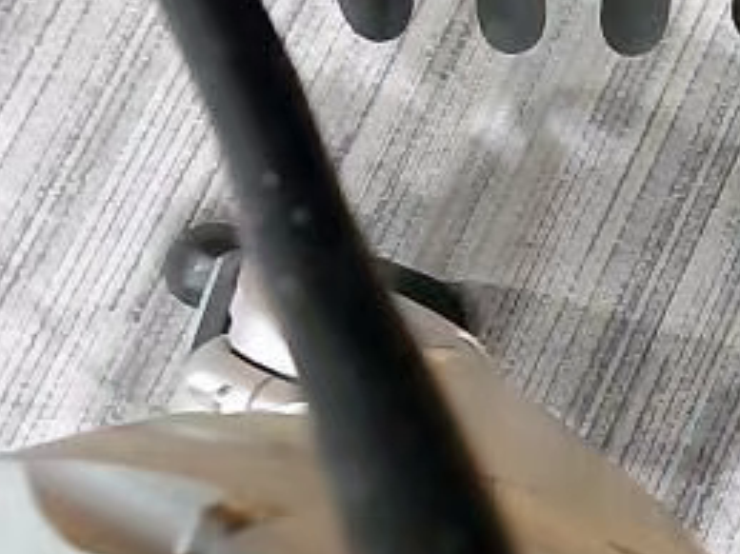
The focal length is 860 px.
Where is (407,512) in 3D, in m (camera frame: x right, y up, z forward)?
(0.003, -0.019, 0.075)

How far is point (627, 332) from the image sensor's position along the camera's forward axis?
0.559m

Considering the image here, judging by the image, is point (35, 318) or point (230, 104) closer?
point (230, 104)

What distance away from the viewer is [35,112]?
0.574 metres

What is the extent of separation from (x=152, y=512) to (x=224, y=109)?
86 mm

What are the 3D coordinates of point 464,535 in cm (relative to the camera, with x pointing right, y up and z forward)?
(0.8, -2.1, 7.5)

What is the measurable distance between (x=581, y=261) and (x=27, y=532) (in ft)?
1.505

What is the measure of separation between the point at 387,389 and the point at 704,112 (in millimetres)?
530

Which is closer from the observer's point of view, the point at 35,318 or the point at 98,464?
the point at 98,464

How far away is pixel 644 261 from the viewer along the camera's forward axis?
0.554 metres

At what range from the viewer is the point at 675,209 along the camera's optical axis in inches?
21.65

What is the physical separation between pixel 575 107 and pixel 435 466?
0.507 meters

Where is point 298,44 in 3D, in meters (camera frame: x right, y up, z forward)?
(-0.045, 0.150, 0.563)

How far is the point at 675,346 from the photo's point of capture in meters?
0.557

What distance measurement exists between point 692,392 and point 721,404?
0.022 metres

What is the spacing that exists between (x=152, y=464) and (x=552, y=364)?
0.448 meters

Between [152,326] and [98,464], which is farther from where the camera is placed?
[152,326]

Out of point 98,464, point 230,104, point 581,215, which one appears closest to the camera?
point 230,104

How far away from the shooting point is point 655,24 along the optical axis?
0.182 metres

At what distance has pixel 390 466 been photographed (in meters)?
0.076

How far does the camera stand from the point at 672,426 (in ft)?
1.845

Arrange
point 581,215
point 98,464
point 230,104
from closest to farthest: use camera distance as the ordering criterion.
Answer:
point 230,104 → point 98,464 → point 581,215

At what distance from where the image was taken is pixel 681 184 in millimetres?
549
